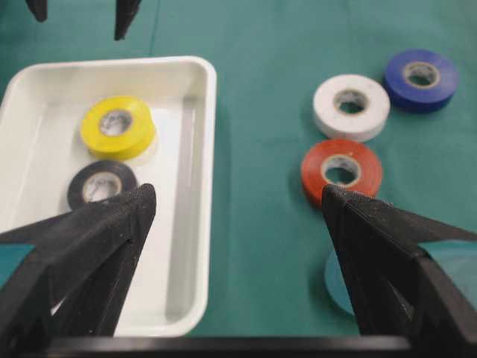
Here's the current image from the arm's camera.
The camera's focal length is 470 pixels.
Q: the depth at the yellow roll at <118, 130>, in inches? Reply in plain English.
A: Looking through the camera, the yellow roll at <118, 130> is about 19.3in away.
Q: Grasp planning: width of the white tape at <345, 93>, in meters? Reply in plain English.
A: From the image, the width of the white tape at <345, 93> is estimated at 0.075m.
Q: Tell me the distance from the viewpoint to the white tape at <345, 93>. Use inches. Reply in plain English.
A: Relative to the camera, the white tape at <345, 93> sits at a depth of 19.5in.
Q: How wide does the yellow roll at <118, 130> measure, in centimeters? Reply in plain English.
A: A grasp on the yellow roll at <118, 130> requires a jaw opening of about 7.1cm.
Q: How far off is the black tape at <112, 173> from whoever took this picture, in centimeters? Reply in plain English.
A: The camera sees the black tape at <112, 173> at a depth of 45.8cm.
